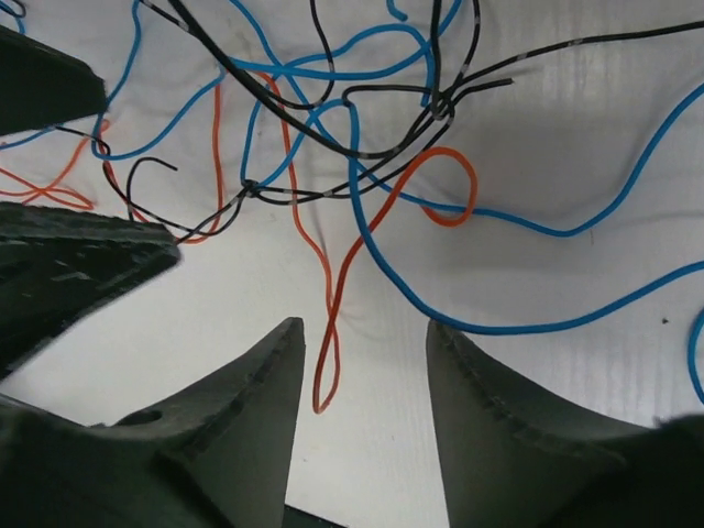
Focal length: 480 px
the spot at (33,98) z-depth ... 15.6 centimeters
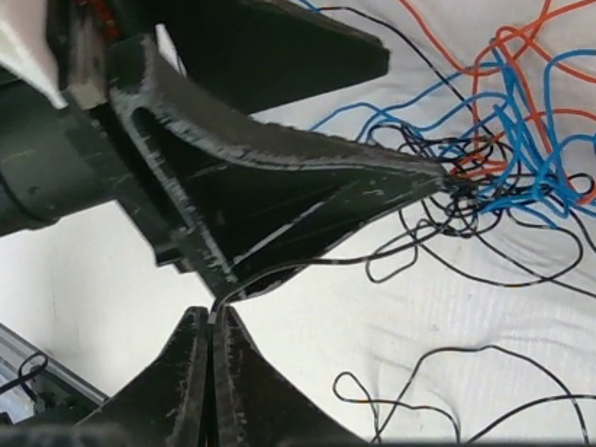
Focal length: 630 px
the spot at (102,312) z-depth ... 53.9 centimeters
